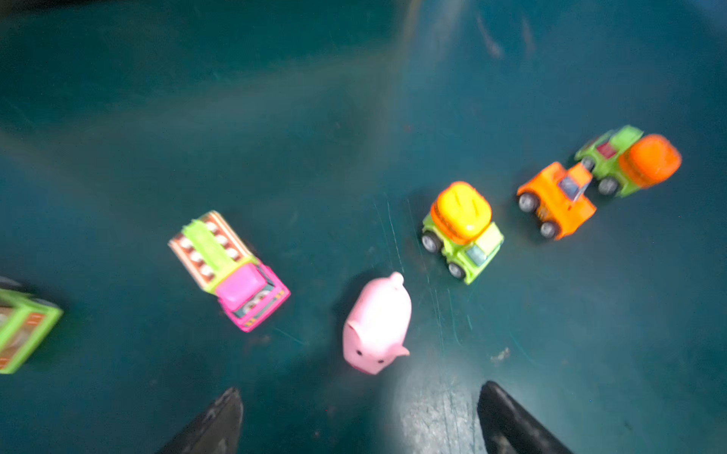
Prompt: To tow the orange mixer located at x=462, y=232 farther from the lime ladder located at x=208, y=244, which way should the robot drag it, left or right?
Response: Right.

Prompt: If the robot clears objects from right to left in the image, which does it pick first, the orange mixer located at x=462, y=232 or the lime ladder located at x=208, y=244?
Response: The orange mixer.

